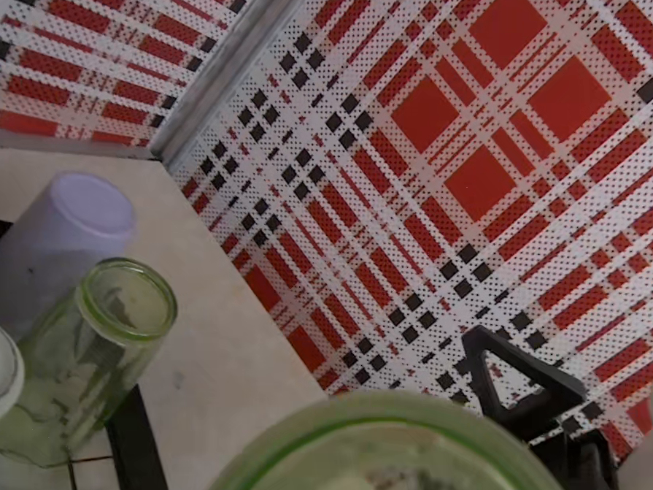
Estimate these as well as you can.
### What's the z-distance of the surface at 548,126 from the camera?
Approximately 58 centimeters

### If you measured straight from the surface at 20,126 to the surface at 329,32 with a ruler, what would you get?
Approximately 41 centimeters

### What's the z-distance of the surface at 194,318 from the camera?
Approximately 62 centimeters

### I need to know: is the surface at 76,260 nearer the camera than the surface at 20,126 is?
Yes

### camera to the surface at 138,187 distance pls
Approximately 72 centimeters

### What's farther from the viewpoint: the surface at 329,32 or the surface at 341,475?
The surface at 329,32

